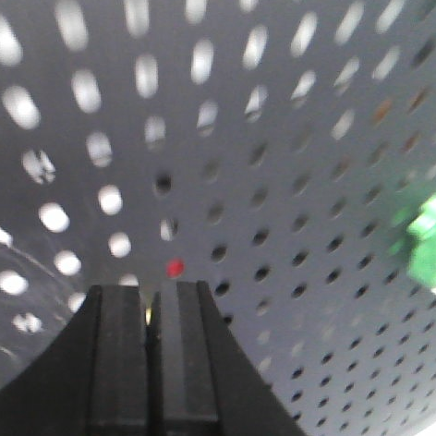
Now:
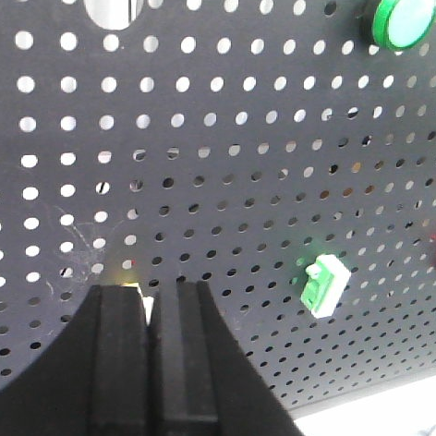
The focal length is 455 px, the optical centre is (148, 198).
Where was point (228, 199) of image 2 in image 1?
[265, 142]
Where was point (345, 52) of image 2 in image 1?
out of view
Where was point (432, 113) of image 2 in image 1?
out of view
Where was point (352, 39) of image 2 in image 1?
out of view
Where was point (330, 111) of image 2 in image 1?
out of view
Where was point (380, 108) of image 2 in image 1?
out of view
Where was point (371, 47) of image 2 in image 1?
out of view
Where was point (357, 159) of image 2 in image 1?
out of view
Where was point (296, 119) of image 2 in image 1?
out of view
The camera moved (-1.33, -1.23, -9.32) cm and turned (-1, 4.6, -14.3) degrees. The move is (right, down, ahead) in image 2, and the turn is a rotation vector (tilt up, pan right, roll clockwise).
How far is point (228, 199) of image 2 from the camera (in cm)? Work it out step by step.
Same point in image 1: (265, 142)
Lens distortion: small
Corrected for the turn = (265, 142) rotated by (1, -4.6, 14.3) degrees = (238, 161)
Parallax in y = 161 - 199 = -38 px
Pixels from centre = 161 - 198 = -37 px
Depth = (focal length × move down - pixels from centre × move ahead) / parallax = (455 × (-1.23) - (-37) × (-9.32)) / (-38) = (-559.65 - 344.84) / (-38) = -904.49 / (-38) = 23.8 cm
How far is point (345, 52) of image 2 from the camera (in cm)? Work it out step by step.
Same point in image 1: out of view, so can't triangulate
Depth ≈ 22.2 cm
